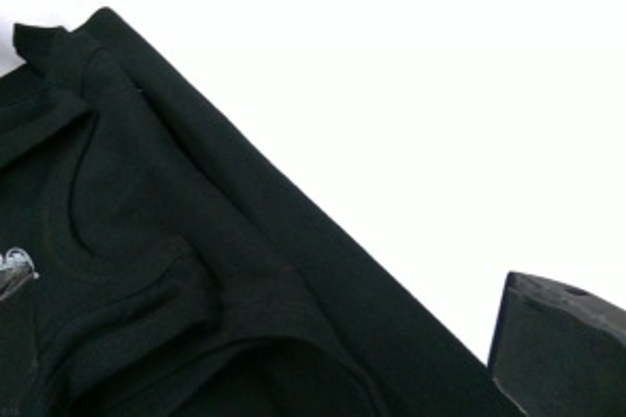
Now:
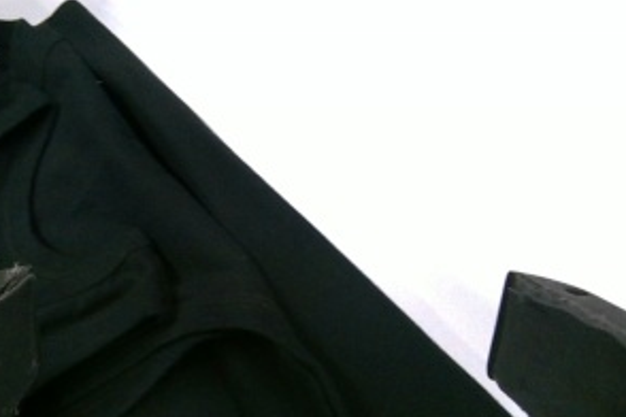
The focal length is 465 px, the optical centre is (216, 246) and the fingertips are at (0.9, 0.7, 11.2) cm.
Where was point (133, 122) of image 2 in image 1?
[173, 131]
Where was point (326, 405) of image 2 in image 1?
[371, 411]
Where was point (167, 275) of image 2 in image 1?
[212, 283]
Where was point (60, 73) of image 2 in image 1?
[100, 81]
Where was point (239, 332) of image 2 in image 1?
[288, 340]
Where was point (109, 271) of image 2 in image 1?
[155, 277]
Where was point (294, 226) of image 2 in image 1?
[334, 237]
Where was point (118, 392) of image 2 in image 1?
[161, 396]
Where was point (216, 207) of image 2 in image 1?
[258, 217]
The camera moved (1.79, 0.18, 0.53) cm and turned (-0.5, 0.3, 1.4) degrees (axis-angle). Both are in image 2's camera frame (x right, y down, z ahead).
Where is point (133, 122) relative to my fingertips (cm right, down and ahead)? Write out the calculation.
Same point in image 1: (173, 131)
Lens distortion: small
With the camera's turn undone = (173, 131) rotated by (0.5, -0.3, -1.4) degrees = (168, 128)
Disparity in x = 168 − 133 = 35 px
Pixels from centre = 168 − 216 = -48 px
Depth = (focal length × move right − pixels from centre × move ahead) ÷ disparity = (465 × 1.79 − (-48) × 0.53) ÷ 35 = (832.35 − (-25.44)) ÷ 35 = 857.79 ÷ 35 = 24.5 cm
Right of the camera = (x − centre x) × depth ÷ focal length = (133 − 216) × 24.5 ÷ 465 = -4.4 cm
Down from the camera = (y − centre y) × depth ÷ focal length = (122 − 246) × 24.5 ÷ 465 = -6.5 cm
From the fingertips = (right, down, depth) − fingertips = (-4.4, -6.5, 24.5) − (0.9, 0.7, 11.2) = (-5.3, -7.2, 13.3) cm
Would closing now pinch that exact spot? no
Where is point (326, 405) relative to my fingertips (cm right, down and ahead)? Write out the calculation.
Same point in image 1: (371, 411)
Lens distortion: small
With the camera's turn undone = (371, 411) rotated by (0.5, -0.3, -1.4) degrees = (372, 402)
Disparity in x = 372 − 326 = 46 px
Pixels from centre = 372 − 216 = 156 px
Depth = (focal length × move right − pixels from centre × move ahead) ÷ disparity = (465 × 1.79 − 156 × 0.53) ÷ 46 = (832.35 − 82.68) ÷ 46 = 749.67 ÷ 46 = 16.3 cm
Right of the camera = (x − centre x) × depth ÷ focal length = (326 − 216) × 16.3 ÷ 465 = 3.9 cm
Down from the camera = (y − centre y) × depth ÷ focal length = (405 − 246) × 16.3 ÷ 465 = 5.6 cm
From the fingertips = (right, down, depth) − fingertips = (3.9, 5.6, 16.3) − (0.9, 0.7, 11.2) = (3.0, 4.9, 5.1) cm
Would closing now pinch that exact spot? no
